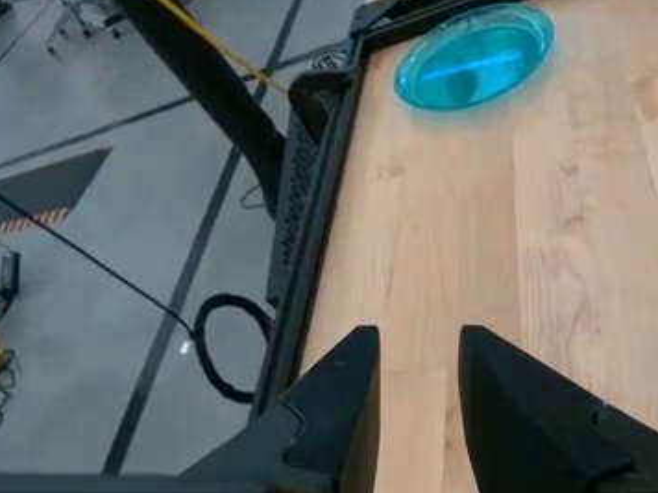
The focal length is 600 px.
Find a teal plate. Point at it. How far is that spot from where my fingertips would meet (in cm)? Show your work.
Where the fingertips would meet: pixel (424, 361), depth ≈ 11.0 cm
Teal plate: pixel (477, 56), depth ≈ 58.6 cm
Forward = object depth − fingertip depth = 58.6 − 11.0 = 47.6 cm
Right of the fingertips ≈ 9.6 cm
Down from the fingertips ≈ -21.6 cm
Straight-line distance = √(forward² + right² + down²) = √(47.6² + 9.6² + (-21.6)²) = 53.1 cm
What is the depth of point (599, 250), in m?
0.390
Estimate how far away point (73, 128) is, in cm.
363.2
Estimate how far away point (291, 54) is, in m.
2.986
